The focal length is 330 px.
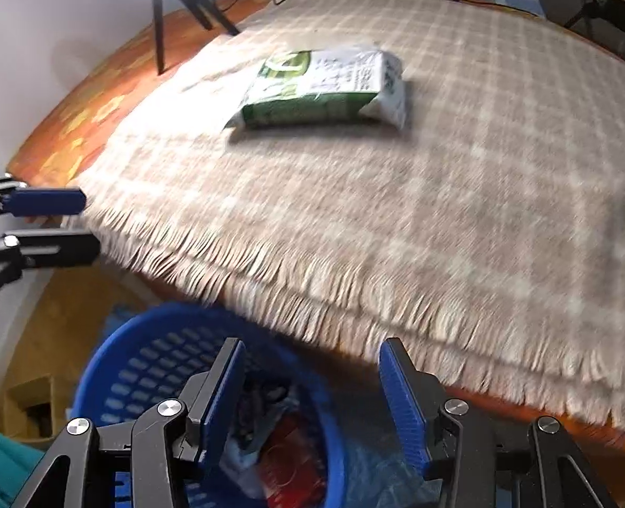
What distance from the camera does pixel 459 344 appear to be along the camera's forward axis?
0.489ft

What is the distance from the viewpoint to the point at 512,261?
0.163 m

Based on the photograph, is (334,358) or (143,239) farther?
(143,239)

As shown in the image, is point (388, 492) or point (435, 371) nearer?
point (435, 371)

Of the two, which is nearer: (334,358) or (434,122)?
(334,358)

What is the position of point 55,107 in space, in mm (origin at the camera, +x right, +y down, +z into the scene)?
(-631, -365, 548)

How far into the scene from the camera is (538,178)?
0.602 feet

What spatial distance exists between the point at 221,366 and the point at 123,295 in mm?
618

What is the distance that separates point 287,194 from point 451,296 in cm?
12.3

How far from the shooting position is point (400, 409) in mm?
86

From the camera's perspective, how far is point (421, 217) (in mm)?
188

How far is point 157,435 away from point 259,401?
385mm

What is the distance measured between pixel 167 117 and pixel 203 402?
31.4 centimetres

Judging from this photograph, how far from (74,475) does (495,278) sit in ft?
0.647

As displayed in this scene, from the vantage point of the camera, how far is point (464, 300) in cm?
15.9

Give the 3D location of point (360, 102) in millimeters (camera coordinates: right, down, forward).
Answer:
(34, -107, 209)

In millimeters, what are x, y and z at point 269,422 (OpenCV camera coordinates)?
(-56, 220, 382)

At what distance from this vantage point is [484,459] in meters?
0.054

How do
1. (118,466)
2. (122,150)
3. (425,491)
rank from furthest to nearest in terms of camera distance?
1. (425,491)
2. (122,150)
3. (118,466)

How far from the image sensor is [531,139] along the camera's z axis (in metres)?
0.202

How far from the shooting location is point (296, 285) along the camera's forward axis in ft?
0.594

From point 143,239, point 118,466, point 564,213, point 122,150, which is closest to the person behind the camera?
point 118,466

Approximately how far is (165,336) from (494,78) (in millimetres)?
401
